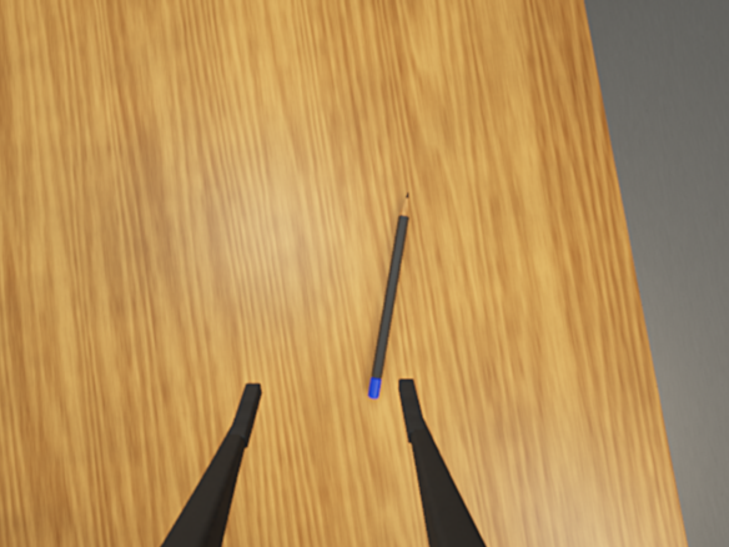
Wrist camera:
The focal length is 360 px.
* **the pencil alignment move from the tool axis:** 3.7 cm right and 0.4 cm up
* **gripper lateral delta to the spot at pixel x=447, y=284:** 7.7 cm right
* **Image vertical correction to aim the gripper at the spot at pixel x=447, y=284:** Up
* **L/R of the spot at pixel x=526, y=482 w.r.t. gripper:** Right
